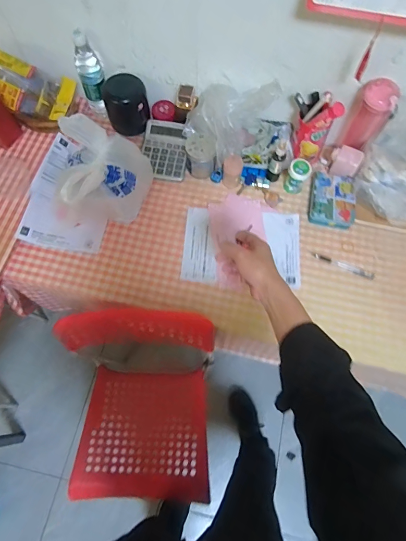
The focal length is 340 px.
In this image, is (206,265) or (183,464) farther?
(183,464)

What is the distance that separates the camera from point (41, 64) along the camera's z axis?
37.60 inches

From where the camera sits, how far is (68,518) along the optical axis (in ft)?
4.226

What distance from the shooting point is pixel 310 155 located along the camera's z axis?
0.938 metres

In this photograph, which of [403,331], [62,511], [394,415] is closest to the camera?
[403,331]

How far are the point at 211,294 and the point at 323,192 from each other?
0.404 m

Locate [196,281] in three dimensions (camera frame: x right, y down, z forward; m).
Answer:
(-0.015, 0.028, 0.833)

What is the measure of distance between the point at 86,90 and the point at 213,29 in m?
0.382

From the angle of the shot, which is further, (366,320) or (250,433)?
(250,433)

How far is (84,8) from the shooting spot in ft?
2.636

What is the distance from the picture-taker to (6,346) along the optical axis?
1457 millimetres

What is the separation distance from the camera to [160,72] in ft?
2.988

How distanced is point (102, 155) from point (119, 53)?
1.000ft

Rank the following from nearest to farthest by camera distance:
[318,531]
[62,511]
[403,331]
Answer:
[318,531] → [403,331] → [62,511]

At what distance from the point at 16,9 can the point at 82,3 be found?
0.655ft

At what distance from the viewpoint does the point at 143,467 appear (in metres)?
0.943

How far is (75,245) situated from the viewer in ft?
2.851

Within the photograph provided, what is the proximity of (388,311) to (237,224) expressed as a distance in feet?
1.391

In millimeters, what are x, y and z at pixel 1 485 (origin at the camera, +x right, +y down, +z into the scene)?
(-779, 830, 1323)

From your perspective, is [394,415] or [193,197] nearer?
[193,197]

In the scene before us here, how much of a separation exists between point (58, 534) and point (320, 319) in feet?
4.168

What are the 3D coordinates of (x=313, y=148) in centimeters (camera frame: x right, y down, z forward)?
(29.4, -32.6, 89.8)

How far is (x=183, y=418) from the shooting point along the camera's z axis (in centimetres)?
100.7
